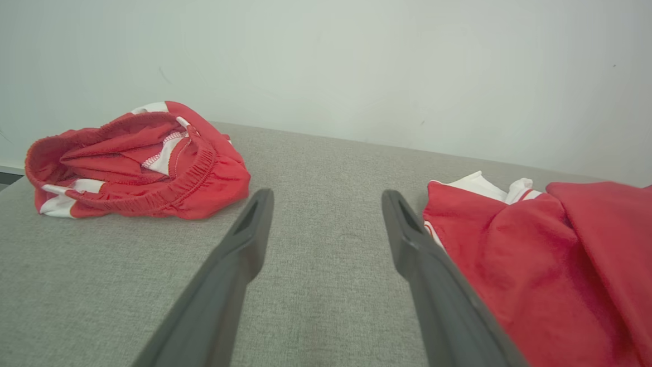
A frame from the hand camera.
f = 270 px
Distance of pixel (101, 310) from the lens? A rough figure will do. Answer: Approx. 173 millimetres.
From the camera's point of view, is pixel (496, 156) more than 320 millimetres away? Answer yes or no. Answer: Yes.
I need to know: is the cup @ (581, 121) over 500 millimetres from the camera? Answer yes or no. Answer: Not found.
How far would I have to move to get from the garment @ (546, 256) to pixel (563, 336) in a straight line? A rough figure will do. Answer: Approx. 68 millimetres.
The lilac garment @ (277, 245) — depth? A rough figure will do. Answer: Not in the image.
